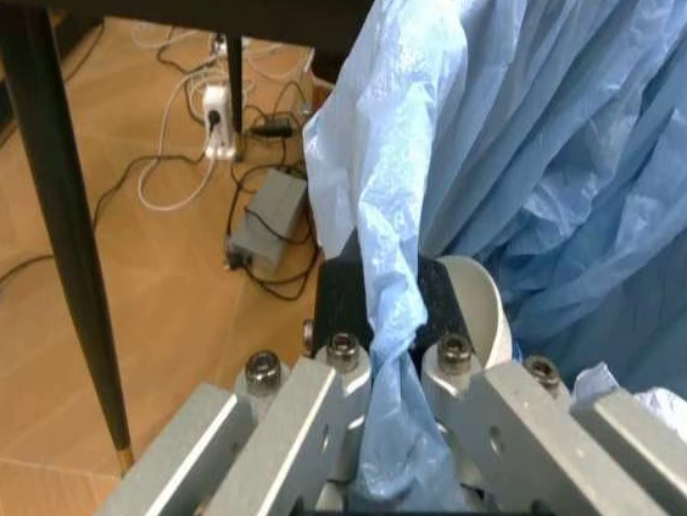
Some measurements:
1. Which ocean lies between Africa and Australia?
The Indian Ocean
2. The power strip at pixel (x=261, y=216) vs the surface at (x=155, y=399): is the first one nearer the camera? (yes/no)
No
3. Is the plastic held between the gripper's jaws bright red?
No, it's light blue.
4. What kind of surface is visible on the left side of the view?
A light brown, wood-look floor
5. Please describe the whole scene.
A metal gripper is pinching a strip of thin, crinkled light-blue plastic, with more of the plastic spreading across the right side. On the left, dark furniture legs stand on a light brown floor. Behind them are a white power strip, a grey box and a tangle of black and white cables.
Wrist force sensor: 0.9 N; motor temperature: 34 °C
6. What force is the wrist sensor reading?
0.9 N
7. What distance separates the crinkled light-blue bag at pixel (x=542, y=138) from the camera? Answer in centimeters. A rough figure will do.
It's 17 centimetres away.
